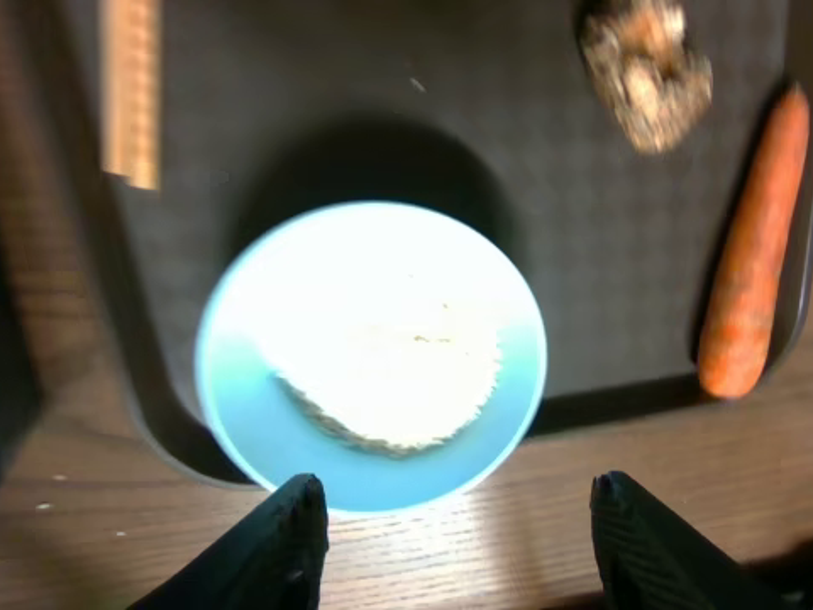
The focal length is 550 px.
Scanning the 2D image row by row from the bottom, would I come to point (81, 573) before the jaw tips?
Yes.
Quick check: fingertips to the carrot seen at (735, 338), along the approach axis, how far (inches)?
Along the gripper's pointing direction, the carrot seen at (735, 338) lies ahead of the fingertips by 5.5 in.
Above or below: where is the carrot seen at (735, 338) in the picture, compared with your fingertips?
The carrot seen at (735, 338) appears above the fingertips in the picture.
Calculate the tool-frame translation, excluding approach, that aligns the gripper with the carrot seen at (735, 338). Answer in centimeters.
In the tool frame, pointing the fingers straight at the carrot seen at (735, 338) calls for a shift of 12.2 cm right and 4.7 cm down.
